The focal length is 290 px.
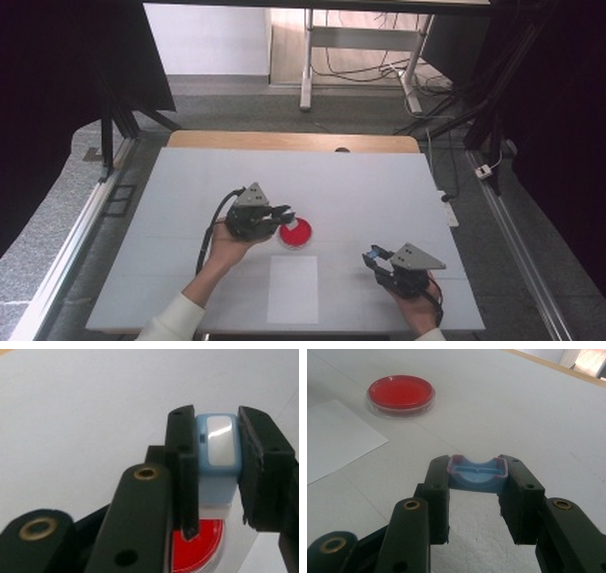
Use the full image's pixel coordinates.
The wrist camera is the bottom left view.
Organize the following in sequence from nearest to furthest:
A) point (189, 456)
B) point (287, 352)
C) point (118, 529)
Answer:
point (118, 529) → point (189, 456) → point (287, 352)

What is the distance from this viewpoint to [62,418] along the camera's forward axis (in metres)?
0.291

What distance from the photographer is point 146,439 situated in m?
0.274

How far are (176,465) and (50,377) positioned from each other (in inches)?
11.07

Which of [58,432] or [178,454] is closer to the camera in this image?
[178,454]

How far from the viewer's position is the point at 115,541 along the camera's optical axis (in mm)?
58

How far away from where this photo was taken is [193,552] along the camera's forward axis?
0.640 ft

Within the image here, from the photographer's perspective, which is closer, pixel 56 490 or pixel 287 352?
pixel 56 490

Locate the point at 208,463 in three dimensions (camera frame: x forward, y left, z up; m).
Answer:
(0.097, -0.020, -0.001)

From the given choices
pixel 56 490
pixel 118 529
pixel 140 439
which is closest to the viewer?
pixel 118 529

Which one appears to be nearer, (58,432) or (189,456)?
(189,456)

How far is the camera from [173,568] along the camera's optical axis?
0.189 meters

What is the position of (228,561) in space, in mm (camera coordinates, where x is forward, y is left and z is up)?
(203, -57, -72)

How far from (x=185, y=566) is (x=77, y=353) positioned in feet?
0.902

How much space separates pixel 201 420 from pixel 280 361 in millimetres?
306

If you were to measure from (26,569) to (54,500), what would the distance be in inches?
7.49

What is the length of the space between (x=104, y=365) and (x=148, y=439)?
0.396 feet

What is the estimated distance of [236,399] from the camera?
1.005 ft

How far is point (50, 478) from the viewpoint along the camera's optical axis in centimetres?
25.1

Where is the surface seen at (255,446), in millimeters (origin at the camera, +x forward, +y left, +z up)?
(84, -32, 4)

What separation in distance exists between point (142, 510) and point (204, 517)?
0.065 meters

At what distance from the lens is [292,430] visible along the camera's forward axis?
0.278 metres

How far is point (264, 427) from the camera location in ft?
0.301
